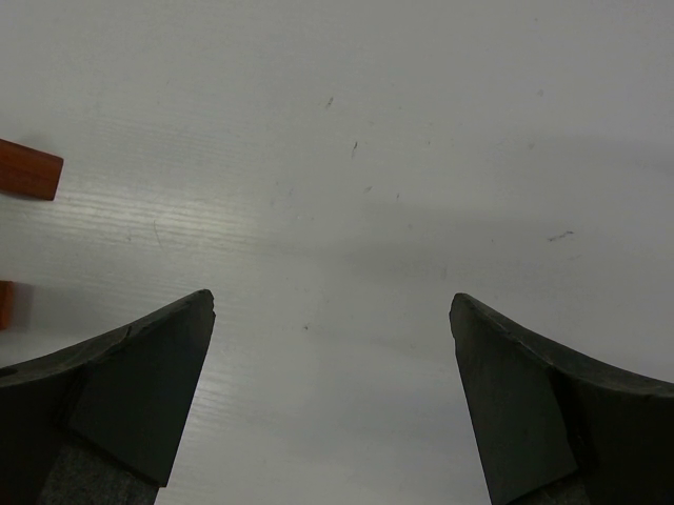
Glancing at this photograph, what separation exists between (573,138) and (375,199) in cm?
14.4

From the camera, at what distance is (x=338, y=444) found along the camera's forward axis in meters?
0.258

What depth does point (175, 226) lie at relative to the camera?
0.269m

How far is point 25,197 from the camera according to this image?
0.268m

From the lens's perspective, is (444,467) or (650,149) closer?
(444,467)

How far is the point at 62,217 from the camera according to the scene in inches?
10.53

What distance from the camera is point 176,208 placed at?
0.886 feet

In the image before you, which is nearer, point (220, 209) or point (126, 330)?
point (126, 330)

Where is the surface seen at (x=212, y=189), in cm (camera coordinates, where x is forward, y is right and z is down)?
(27.2, -8.8, -4.0)

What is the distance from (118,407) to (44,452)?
0.83 inches

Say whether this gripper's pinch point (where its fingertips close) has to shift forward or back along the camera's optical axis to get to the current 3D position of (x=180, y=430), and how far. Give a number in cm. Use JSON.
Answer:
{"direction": "back", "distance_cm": 2.7}

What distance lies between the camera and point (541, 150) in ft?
0.921

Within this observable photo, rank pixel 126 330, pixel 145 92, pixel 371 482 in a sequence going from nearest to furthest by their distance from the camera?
pixel 126 330 < pixel 371 482 < pixel 145 92

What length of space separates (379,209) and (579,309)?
0.147 meters

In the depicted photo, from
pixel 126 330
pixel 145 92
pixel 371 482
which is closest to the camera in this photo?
pixel 126 330

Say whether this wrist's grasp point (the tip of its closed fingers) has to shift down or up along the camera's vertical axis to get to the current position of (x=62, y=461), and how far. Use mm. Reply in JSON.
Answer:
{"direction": "down", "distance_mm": 19}

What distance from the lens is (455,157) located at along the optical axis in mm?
279

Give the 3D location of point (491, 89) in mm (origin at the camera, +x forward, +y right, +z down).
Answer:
(284, 101, -111)

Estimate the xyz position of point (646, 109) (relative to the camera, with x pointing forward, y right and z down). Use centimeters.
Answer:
(28.6, 21.0, -9.8)

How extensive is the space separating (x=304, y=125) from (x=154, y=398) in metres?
0.212

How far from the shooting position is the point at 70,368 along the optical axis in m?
0.079

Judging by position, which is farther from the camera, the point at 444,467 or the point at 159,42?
the point at 159,42

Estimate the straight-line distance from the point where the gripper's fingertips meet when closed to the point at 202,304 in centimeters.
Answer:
4.4

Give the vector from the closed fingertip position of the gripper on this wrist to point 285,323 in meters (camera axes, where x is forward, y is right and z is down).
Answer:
(0.116, -0.033, 0.028)

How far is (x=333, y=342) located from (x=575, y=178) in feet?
0.647

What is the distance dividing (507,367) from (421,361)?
17.4 centimetres

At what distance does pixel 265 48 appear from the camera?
28.2 centimetres
